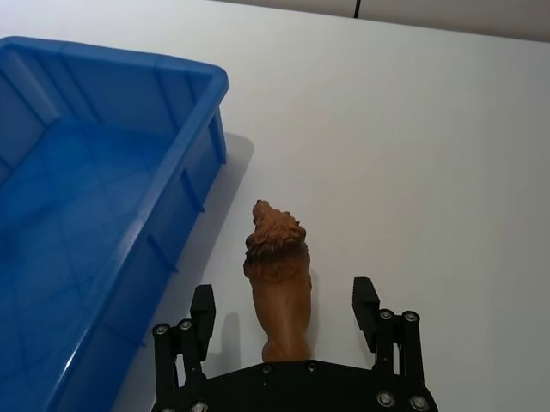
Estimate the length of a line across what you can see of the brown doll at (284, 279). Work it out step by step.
Physical span ~ 3.0 cm
Edges: (249, 281), (310, 278)
Span in pixels = sqrt((310 - 249)**2 + (281 - 278)**2) = 61 px
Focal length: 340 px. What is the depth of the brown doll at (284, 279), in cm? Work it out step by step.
Depth = focal length * physical span / span in pixels = 340 * 3.0 / 61 = 16.7 cm
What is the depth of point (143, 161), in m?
0.267
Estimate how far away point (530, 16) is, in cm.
34.4
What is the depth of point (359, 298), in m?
0.159
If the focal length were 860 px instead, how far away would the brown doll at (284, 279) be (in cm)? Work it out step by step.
Depth = focal length * physical span / span in pixels = 860 * 3.0 / 61 = 42.3 cm
